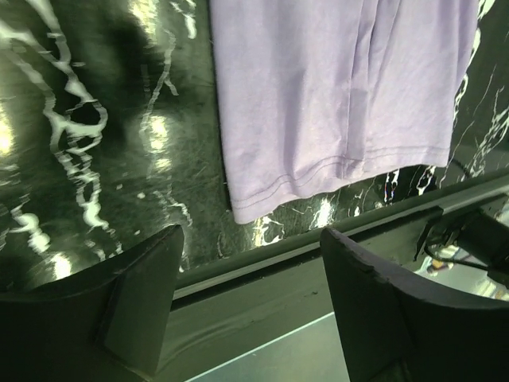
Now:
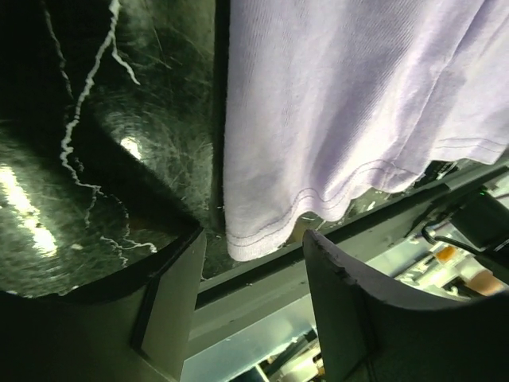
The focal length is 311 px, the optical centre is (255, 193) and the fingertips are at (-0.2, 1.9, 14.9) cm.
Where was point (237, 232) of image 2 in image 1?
[236, 197]
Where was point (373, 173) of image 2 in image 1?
[335, 167]
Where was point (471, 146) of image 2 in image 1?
[421, 153]
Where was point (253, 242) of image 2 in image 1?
[248, 205]
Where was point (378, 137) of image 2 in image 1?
[324, 135]
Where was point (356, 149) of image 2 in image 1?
[308, 141]
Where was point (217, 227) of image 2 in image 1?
[225, 200]
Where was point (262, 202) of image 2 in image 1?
[249, 172]
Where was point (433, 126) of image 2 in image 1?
[359, 124]
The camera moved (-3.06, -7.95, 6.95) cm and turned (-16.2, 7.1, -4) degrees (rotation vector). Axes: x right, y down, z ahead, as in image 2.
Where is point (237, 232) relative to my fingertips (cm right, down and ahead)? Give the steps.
In image 1: (236, 197)
Lens distortion: small
Corrected for the turn = (236, 197) rotated by (16.2, -7.1, 4) degrees = (198, 103)
Disparity in y = 103 - 232 = -129 px
Pixels from centre = 103 - 193 = -90 px
Depth = (focal length × move down - pixels from centre × move ahead) / disparity = (311 × (-7.95) - (-90) × 6.95) / (-129) = (-2472.45 - (-625.5)) / (-129) = -1846.95 / (-129) = 14.3 cm
Right of the camera = (x - centre x) × depth / focal length = (237 - 255) × 14.3 / 311 = -0.8 cm
Down from the camera = (y - centre y) × depth / focal length = (232 - 193) × 14.3 / 311 = 1.8 cm
From the fingertips = (right, down, depth) - fingertips = (-0.8, 1.8, 14.3) - (-0.2, 1.9, 14.9) = (-0.6, -0.1, -0.6) cm
Between the fingers? yes
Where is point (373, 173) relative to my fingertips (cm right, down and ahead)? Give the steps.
In image 1: (335, 167)
Lens distortion: small
Corrected for the turn = (335, 167) rotated by (16.2, -7.1, 4) degrees = (303, 80)
Disparity in y = 80 - 173 = -93 px
Pixels from centre = 80 - 193 = -113 px
Depth = (focal length × move down - pixels from centre × move ahead) / disparity = (311 × (-7.95) - (-113) × 6.95) / (-93) = (-2472.45 - (-785.35)) / (-93) = -1687.1 / (-93) = 18.1 cm
Right of the camera = (x - centre x) × depth / focal length = (373 - 255) × 18.1 / 311 = 6.9 cm
Down from the camera = (y - centre y) × depth / focal length = (173 - 193) × 18.1 / 311 = -1.2 cm
From the fingertips = (right, down, depth) - fingertips = (6.9, -1.2, 18.1) - (-0.2, 1.9, 14.9) = (7.1, -3.1, 3.2) cm
Between the fingers? no
